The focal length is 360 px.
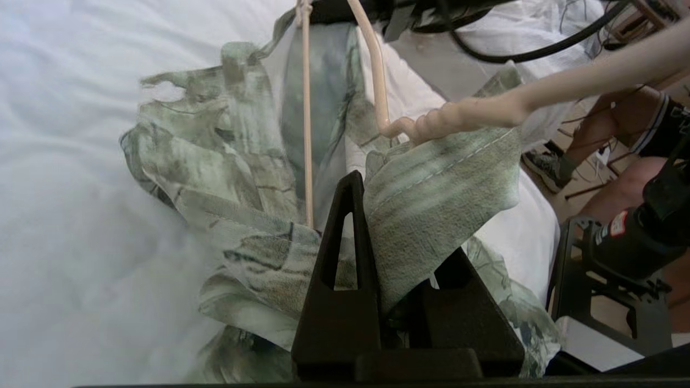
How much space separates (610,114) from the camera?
4.700 ft

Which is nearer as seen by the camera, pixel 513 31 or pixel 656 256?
pixel 656 256

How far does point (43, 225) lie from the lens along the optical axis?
0.27m

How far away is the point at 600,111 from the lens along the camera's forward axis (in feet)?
4.78

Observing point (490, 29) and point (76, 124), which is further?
point (490, 29)

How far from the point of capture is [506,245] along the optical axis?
0.49 meters

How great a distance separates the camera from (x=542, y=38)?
94.7cm

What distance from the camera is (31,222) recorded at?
0.875 ft

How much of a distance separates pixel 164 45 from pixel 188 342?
30.8 cm

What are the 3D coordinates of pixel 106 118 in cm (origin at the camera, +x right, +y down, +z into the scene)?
(-21.8, -6.9, 32.4)

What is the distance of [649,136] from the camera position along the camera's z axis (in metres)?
1.35

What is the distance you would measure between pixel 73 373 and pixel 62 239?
0.10 meters

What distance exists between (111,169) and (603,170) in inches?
94.03

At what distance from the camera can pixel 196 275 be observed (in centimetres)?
29.6

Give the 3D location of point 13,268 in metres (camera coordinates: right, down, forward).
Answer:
(-0.238, 0.054, 0.253)

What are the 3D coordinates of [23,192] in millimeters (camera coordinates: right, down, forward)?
(-249, -1, 273)

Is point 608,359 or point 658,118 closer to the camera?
point 608,359

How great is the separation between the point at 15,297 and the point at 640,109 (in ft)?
5.93

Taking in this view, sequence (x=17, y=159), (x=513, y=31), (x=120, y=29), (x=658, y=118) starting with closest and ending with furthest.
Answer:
(x=17, y=159)
(x=120, y=29)
(x=513, y=31)
(x=658, y=118)

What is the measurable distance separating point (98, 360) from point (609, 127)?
70.43 inches

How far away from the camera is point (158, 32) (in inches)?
15.46

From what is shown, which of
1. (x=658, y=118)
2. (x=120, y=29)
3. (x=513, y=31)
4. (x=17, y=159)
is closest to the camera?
(x=17, y=159)

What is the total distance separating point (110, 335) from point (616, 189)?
1386 millimetres
